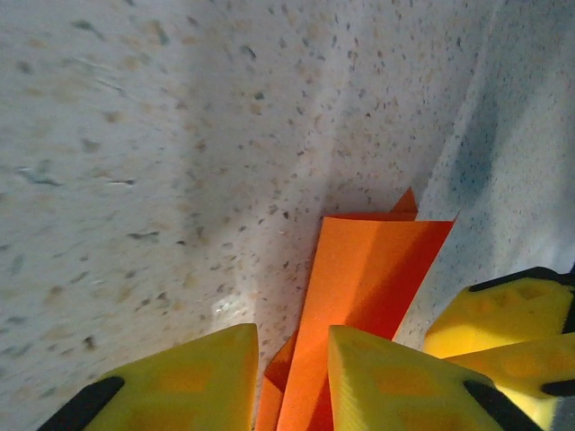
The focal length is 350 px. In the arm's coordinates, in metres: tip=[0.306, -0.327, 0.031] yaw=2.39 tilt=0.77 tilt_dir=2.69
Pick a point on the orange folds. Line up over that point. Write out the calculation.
Orange folds: pixel (368, 269)
Going straight down, the gripper lands at: (250, 315)
Offset right in the picture ≈ 0.052 m
Offset up in the picture ≈ 0.001 m
Picture right, in the arm's axes = (cos(yaw), sin(yaw)) = (cos(2.39), sin(2.39)) = (-0.731, 0.683)
Picture up, in the arm's axes = (-sin(yaw), cos(yaw)) = (-0.683, -0.731)
Move = offset right · picture right + offset up · picture up = 0.052 · (-0.731, 0.683) + 0.001 · (-0.683, -0.731) = (-0.039, 0.035) m
New position = tip + move = (0.306, -0.327) + (-0.039, 0.035) = (0.267, -0.292) m
Distance to move = √((-0.039)² + 0.035²) = 0.052 m
Lined up before the move (within 0.02 m)? 0.052 ≥ 0.02, so no
